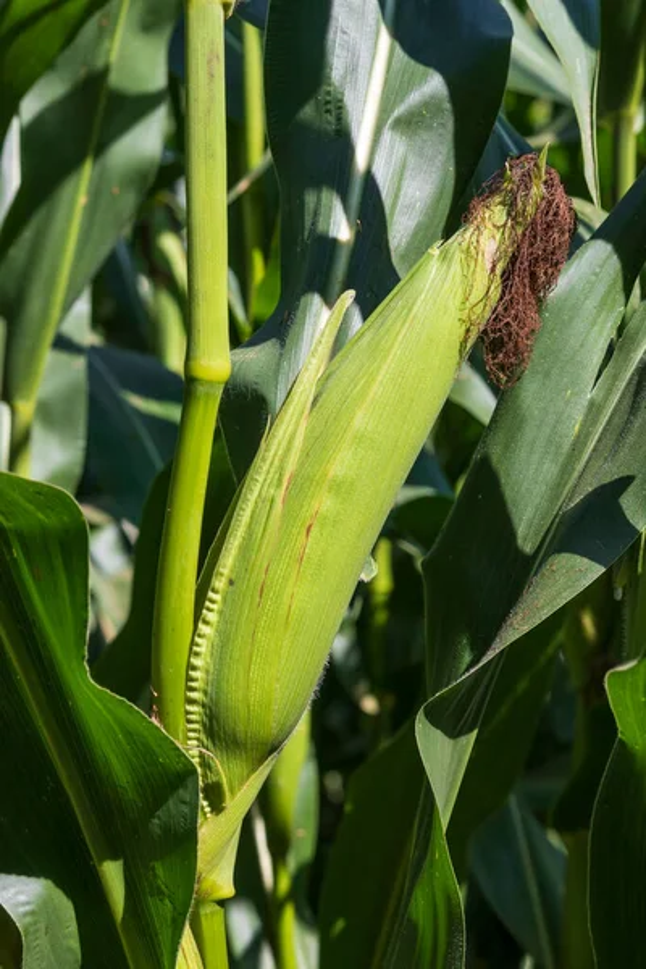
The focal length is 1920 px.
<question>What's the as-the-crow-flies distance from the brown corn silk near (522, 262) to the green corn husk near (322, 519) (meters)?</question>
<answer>0.125</answer>
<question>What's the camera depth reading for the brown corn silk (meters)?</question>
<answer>0.690</answer>
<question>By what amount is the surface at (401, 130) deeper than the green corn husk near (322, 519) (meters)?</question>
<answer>0.133</answer>
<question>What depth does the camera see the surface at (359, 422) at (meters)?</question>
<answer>0.647</answer>
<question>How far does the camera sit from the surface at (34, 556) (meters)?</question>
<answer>0.624</answer>
